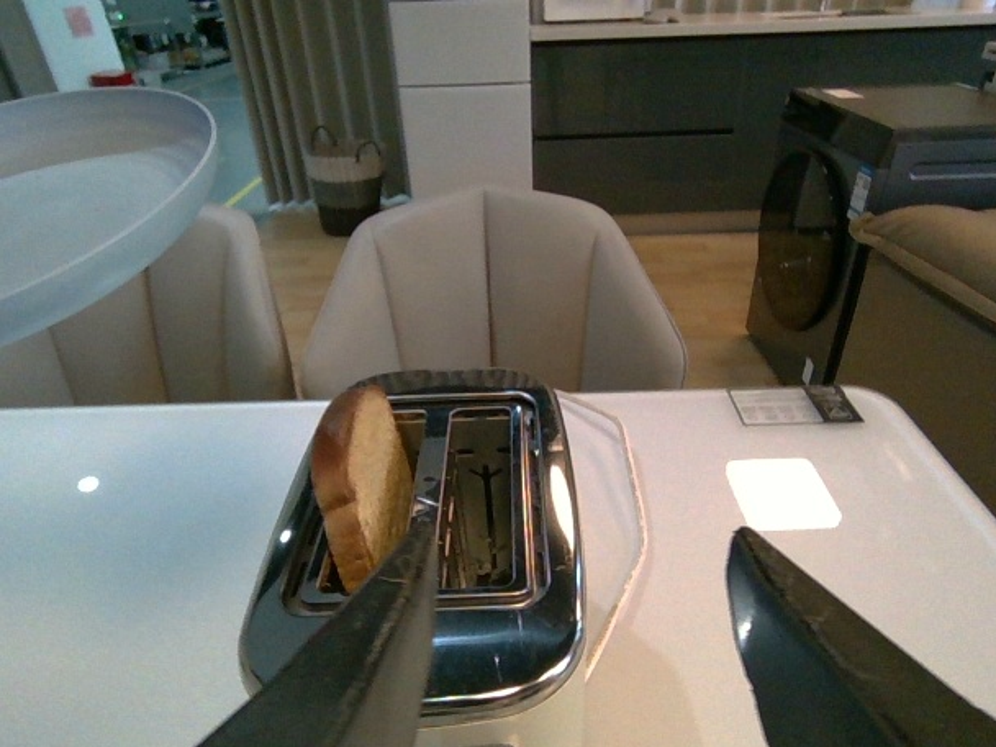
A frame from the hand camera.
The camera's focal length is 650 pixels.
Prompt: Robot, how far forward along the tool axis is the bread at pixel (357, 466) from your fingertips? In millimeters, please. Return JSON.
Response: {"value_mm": 181}

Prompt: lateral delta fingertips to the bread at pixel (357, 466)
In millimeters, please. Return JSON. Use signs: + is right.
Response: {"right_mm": -89}

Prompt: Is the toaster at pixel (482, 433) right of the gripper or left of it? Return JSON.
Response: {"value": "left"}

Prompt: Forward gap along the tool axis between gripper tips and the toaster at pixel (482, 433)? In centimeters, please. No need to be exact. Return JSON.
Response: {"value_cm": 27}

